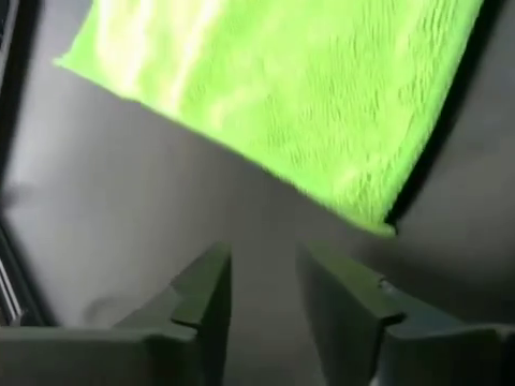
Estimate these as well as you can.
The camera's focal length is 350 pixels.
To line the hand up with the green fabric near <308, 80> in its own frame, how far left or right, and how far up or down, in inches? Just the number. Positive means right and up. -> (0.8, 2.0)
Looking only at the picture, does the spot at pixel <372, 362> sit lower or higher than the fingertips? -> lower
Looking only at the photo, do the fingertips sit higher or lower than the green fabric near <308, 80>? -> lower
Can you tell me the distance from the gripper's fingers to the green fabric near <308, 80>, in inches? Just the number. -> 2.7
